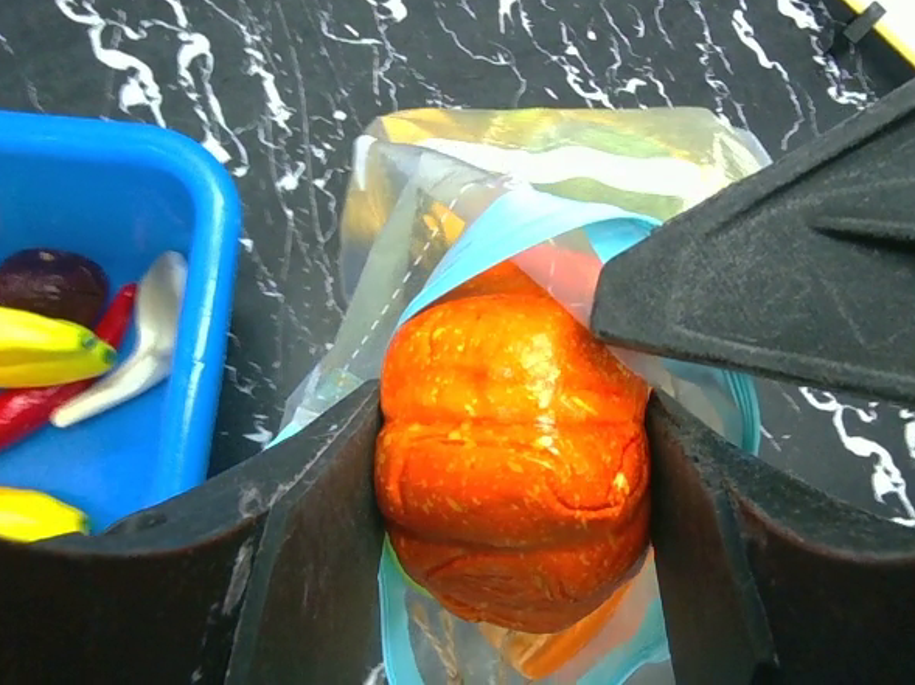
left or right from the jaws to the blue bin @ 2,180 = left
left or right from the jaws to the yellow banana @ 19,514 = left
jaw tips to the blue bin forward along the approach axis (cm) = 15.2
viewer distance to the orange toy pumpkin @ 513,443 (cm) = 11.0
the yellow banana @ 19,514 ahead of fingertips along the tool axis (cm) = 4.8
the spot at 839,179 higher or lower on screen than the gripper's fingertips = higher
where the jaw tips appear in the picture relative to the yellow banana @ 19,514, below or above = above
